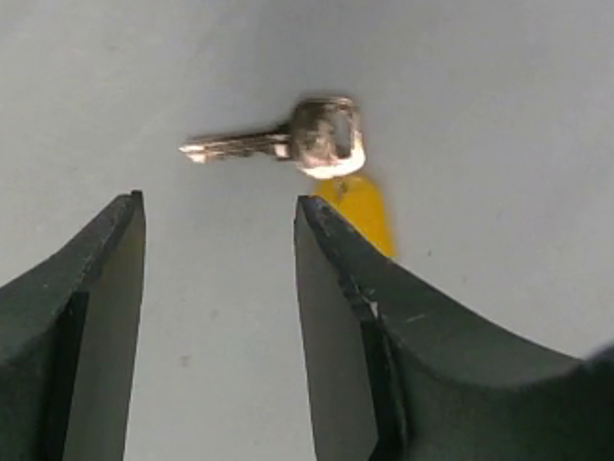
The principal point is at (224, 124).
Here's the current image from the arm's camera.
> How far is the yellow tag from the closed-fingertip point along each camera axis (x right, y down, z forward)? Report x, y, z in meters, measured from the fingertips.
(0.041, 0.005, 0.077)
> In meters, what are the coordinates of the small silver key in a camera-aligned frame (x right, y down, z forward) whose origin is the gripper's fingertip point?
(0.030, -0.013, 0.077)
